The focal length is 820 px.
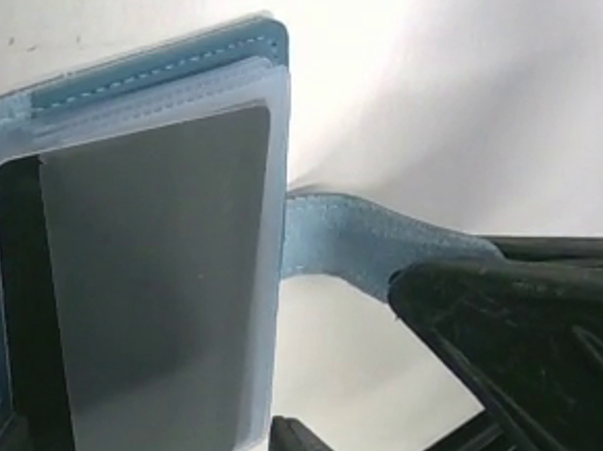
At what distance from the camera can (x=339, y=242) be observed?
19.1 centimetres

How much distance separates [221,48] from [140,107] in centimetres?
2.3

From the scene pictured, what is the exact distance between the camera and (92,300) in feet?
0.481

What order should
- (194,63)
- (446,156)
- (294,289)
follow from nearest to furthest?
(194,63) → (294,289) → (446,156)

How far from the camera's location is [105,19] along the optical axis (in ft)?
0.438

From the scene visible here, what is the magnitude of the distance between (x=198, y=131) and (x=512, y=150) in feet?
0.481

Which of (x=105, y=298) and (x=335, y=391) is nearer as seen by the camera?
(x=105, y=298)

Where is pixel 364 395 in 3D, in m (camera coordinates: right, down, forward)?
(0.020, 0.055, 0.263)

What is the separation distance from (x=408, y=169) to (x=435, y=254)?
0.052m

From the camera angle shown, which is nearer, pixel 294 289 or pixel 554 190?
pixel 294 289

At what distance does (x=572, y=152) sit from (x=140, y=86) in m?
0.209

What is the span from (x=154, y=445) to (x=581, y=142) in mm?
204

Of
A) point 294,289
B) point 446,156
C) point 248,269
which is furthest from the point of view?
point 446,156

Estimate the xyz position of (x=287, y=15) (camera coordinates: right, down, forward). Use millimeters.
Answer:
(-3, -41, 168)

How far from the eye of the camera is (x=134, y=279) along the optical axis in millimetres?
153

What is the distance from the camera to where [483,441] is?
0.367 meters

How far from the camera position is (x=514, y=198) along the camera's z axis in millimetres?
289

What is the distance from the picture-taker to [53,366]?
5.71 inches

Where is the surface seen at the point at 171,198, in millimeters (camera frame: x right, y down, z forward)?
(-24, -5, 153)

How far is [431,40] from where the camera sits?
212 mm

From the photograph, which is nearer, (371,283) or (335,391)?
(371,283)

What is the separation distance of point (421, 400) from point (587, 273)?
5.69 inches

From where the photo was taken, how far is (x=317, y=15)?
175mm
